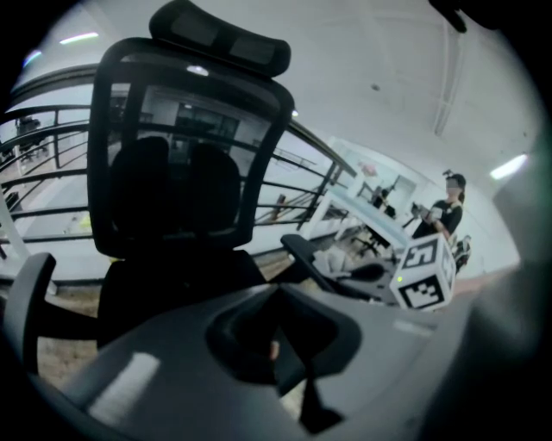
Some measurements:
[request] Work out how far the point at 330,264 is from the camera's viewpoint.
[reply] Seen from the camera, the point at 330,264 lies at a depth of 0.254 m.
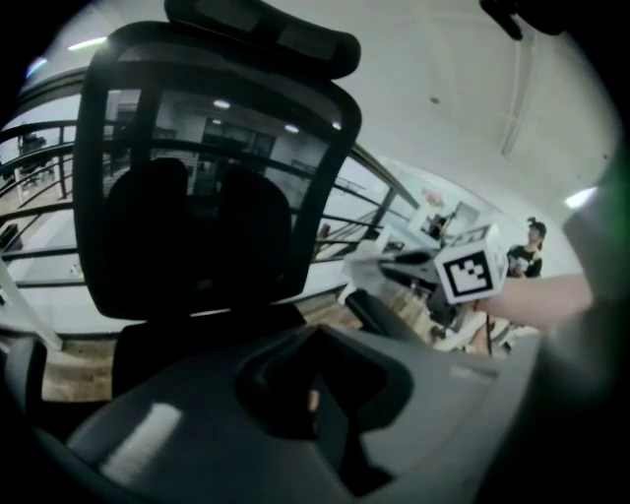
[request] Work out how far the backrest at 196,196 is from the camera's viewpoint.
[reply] Seen from the camera, the backrest at 196,196 lies at a depth of 0.172 m.
